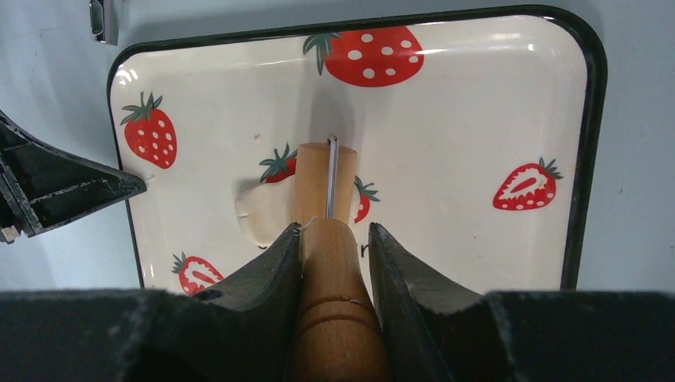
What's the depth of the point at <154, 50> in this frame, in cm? Approximately 26.7 cm.
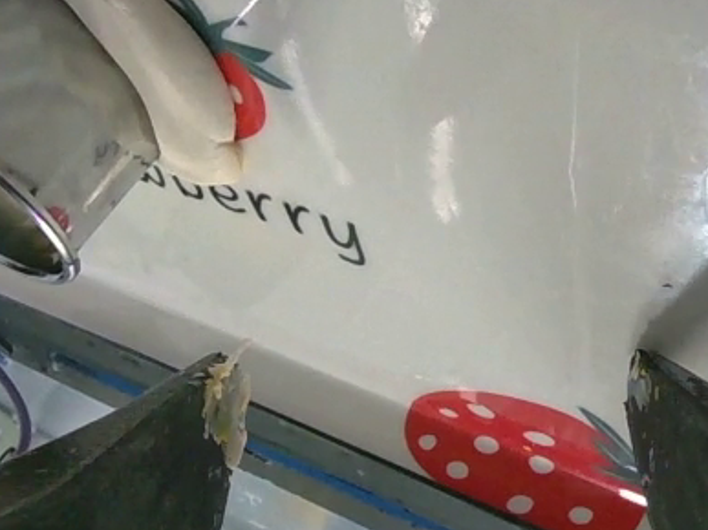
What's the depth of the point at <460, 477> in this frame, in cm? Approximately 23.1 cm.
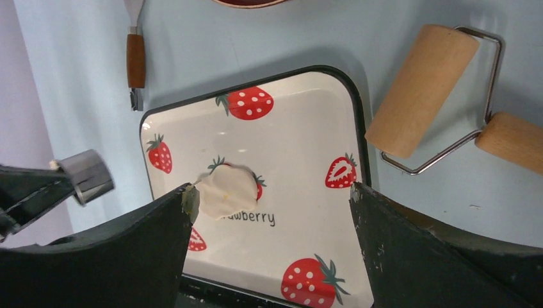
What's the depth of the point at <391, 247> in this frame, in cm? Approximately 9.7 cm.
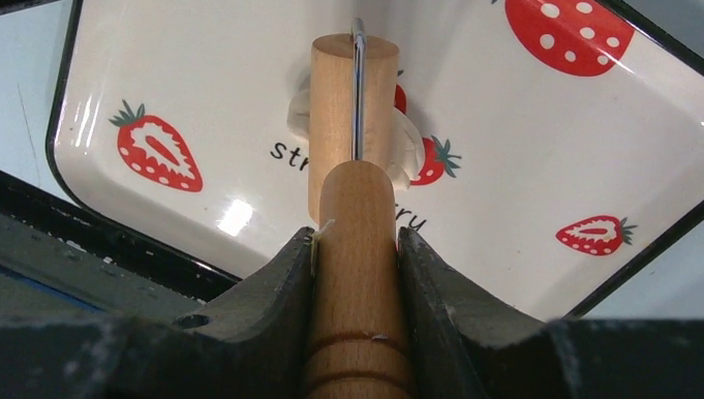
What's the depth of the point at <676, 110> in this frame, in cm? Approximately 22.9 cm.
